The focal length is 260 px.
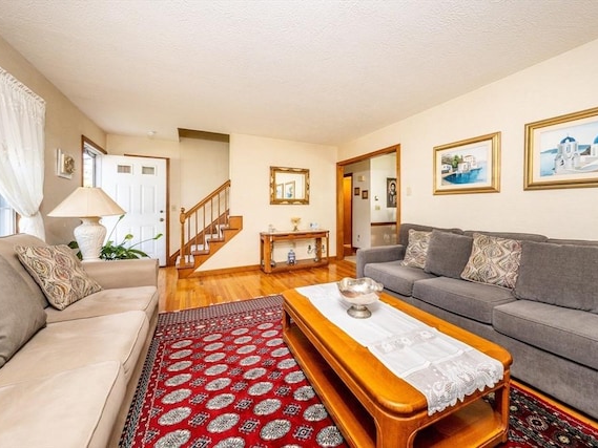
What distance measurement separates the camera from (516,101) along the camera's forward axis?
239 cm

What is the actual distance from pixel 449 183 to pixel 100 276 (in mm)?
3610

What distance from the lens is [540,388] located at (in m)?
1.42

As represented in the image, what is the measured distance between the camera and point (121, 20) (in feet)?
5.87

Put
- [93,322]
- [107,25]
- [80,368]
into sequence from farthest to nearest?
[107,25]
[93,322]
[80,368]

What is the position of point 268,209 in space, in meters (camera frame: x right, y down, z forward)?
(-0.55, -0.27, 4.74)

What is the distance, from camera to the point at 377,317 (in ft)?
4.84

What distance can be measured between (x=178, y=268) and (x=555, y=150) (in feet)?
15.3

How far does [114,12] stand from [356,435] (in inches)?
109

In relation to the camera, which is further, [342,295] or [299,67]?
[299,67]

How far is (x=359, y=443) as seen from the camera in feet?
3.32

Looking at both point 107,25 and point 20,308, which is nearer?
point 20,308

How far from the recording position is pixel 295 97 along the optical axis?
295 centimetres

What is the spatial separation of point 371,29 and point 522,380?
250 cm

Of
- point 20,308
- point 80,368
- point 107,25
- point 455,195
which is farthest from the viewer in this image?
point 455,195

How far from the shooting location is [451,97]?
2.91 metres

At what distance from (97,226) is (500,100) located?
163 inches

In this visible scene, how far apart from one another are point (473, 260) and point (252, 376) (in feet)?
6.56

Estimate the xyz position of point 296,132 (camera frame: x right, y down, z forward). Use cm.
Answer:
(-2, -154, 434)

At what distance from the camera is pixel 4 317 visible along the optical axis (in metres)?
1.11

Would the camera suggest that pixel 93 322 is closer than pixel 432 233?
Yes

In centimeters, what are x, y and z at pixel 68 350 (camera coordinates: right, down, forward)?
(-99, 55, 114)

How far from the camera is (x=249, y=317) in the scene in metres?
2.52
